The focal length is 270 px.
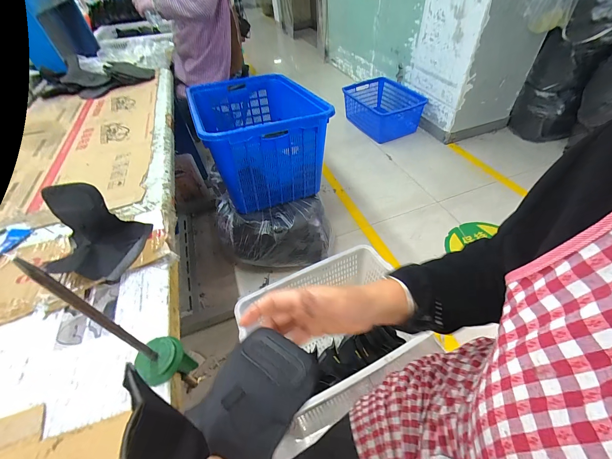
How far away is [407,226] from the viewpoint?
1.48 meters

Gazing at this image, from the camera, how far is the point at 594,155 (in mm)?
191

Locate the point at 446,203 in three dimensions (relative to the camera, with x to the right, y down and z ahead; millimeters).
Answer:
(820, -154, 1593)

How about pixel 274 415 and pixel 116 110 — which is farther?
pixel 116 110

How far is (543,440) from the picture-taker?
161 millimetres

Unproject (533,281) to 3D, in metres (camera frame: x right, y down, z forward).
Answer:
(0.180, 0.041, 0.216)

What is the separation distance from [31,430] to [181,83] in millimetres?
1593

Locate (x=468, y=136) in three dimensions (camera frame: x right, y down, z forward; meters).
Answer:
(1.183, -0.679, 1.990)

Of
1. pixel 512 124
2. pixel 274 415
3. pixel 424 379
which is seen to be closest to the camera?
pixel 274 415

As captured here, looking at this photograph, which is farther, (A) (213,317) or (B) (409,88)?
(B) (409,88)

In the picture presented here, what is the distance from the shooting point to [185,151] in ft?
5.38

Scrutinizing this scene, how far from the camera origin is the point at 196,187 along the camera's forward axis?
1.69 meters

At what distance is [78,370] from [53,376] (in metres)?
0.03

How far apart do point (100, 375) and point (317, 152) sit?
3.213ft

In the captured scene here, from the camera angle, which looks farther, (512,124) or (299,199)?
(512,124)

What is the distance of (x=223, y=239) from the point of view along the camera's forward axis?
124.5 cm

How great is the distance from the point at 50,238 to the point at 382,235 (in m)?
1.29

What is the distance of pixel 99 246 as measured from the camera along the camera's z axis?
0.49 meters

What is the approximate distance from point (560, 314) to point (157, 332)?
46.2 centimetres

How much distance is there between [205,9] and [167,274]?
1.33m

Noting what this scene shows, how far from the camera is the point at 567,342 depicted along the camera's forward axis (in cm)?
17.3

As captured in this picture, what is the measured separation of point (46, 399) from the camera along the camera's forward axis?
35.6 cm

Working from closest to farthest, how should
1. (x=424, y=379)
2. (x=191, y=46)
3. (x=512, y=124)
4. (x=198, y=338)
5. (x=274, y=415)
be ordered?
(x=274, y=415), (x=424, y=379), (x=198, y=338), (x=191, y=46), (x=512, y=124)
